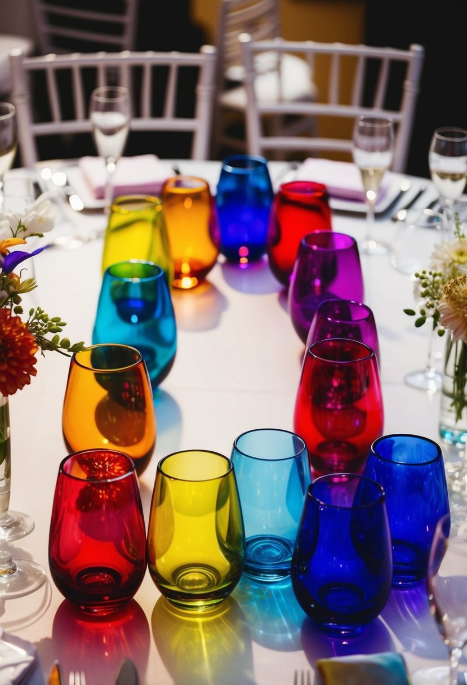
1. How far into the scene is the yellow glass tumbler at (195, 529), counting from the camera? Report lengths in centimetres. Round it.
108 centimetres
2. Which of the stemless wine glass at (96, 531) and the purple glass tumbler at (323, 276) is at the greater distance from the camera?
The purple glass tumbler
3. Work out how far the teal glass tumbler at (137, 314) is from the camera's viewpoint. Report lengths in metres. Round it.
1.39 metres
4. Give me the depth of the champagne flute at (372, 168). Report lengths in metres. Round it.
1.77 metres
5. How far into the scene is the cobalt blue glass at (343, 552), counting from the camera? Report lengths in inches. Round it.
42 inches
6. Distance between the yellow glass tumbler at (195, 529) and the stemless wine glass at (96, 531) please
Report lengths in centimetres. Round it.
8 centimetres
